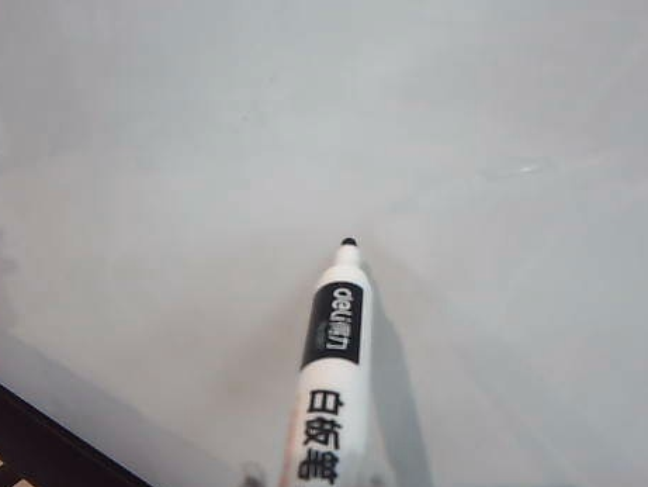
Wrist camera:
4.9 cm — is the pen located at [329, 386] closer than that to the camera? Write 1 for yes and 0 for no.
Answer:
0
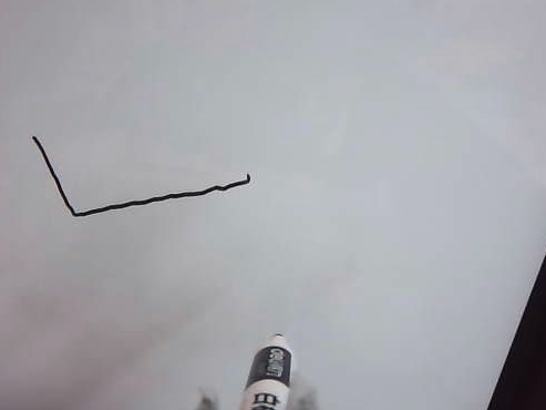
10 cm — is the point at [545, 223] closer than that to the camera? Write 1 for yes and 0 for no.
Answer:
0
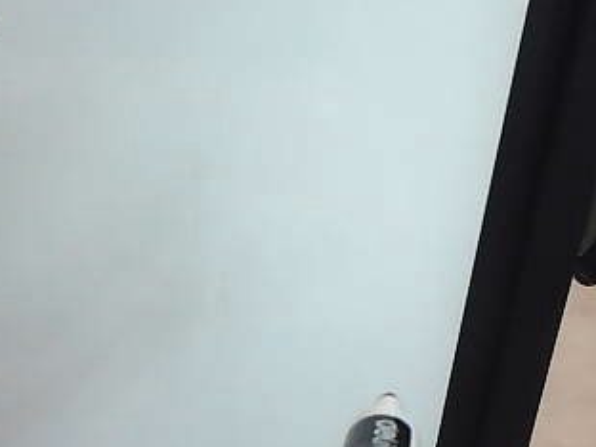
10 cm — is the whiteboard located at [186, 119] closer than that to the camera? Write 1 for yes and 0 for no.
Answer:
0
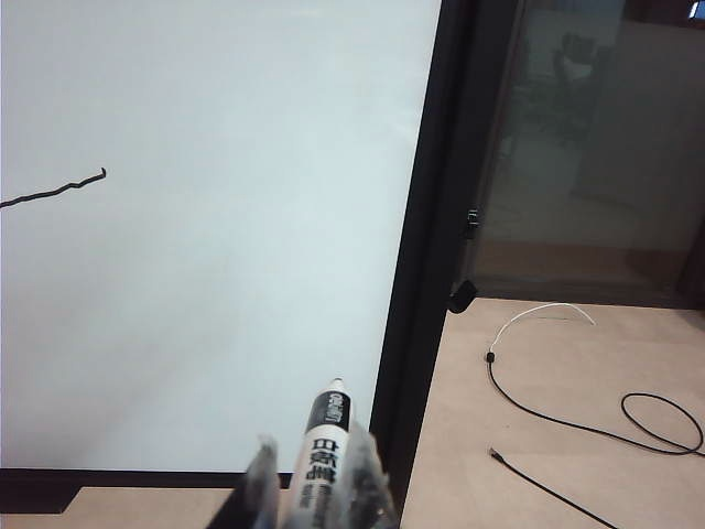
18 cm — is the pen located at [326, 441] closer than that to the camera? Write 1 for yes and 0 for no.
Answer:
1
